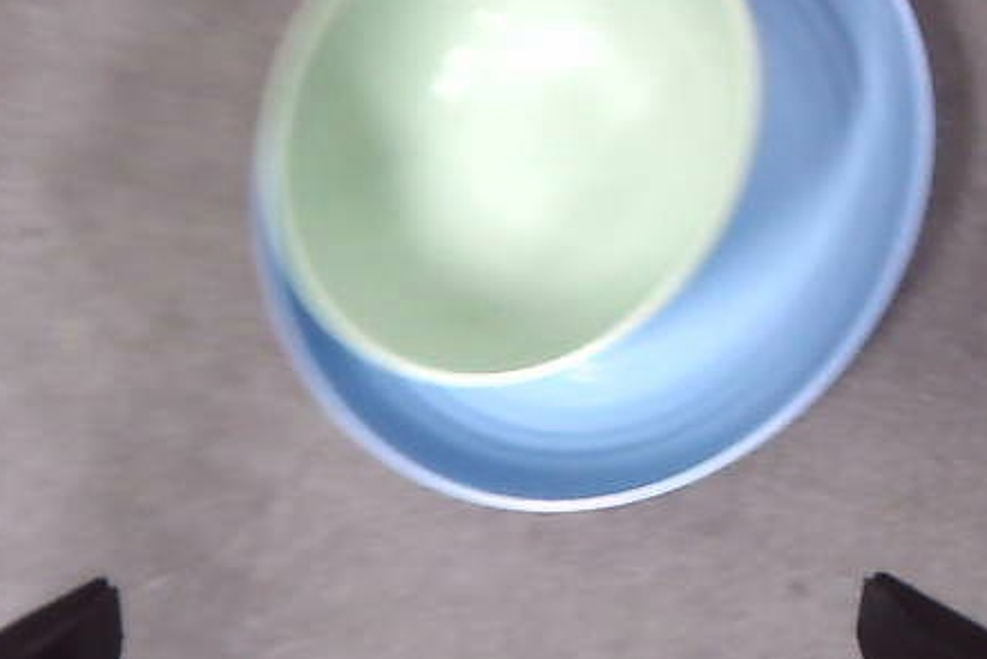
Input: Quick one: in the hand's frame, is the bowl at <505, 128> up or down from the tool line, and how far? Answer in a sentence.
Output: For the arm to point straight at the bowl at <505, 128>, its up/down shift in gripper coordinates is 0.027 m up.
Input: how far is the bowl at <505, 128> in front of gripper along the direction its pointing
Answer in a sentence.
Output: The along-axis distance from the fingertips to the bowl at <505, 128> works out to 0.225 m.
